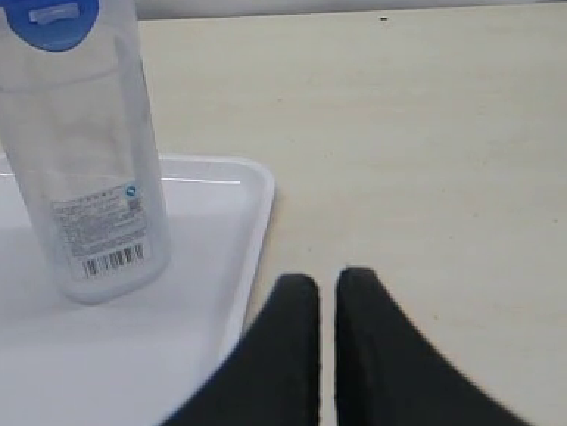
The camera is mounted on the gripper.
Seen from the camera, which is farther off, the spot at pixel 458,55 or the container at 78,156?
The spot at pixel 458,55.
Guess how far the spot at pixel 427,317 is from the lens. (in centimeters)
37.6 cm.
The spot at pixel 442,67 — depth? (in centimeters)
59.2 cm.
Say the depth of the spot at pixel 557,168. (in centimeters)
47.2 cm.
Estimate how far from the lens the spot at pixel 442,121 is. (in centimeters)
52.3 cm.
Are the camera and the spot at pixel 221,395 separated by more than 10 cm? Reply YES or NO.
NO.
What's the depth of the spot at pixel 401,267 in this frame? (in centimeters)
40.5 cm.
